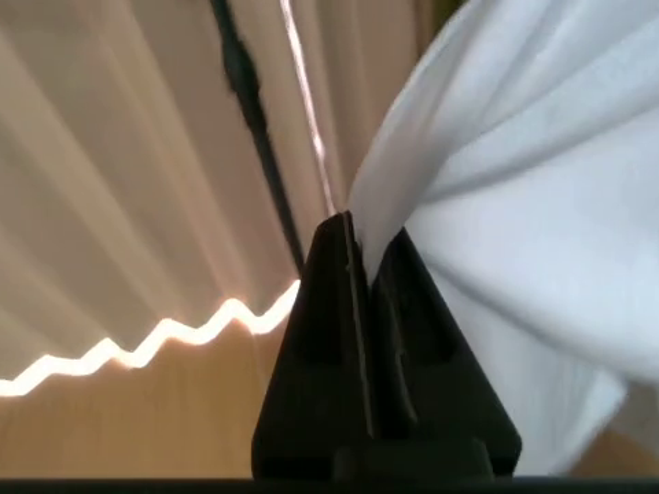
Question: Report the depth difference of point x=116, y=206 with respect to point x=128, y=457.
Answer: -8.8 inches.

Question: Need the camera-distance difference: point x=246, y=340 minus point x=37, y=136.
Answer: 19.2 inches.

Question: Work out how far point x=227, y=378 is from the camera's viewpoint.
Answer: 45.3 inches.

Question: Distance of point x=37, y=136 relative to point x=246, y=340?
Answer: 27.5 inches.

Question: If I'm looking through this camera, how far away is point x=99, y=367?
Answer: 48.0 inches.

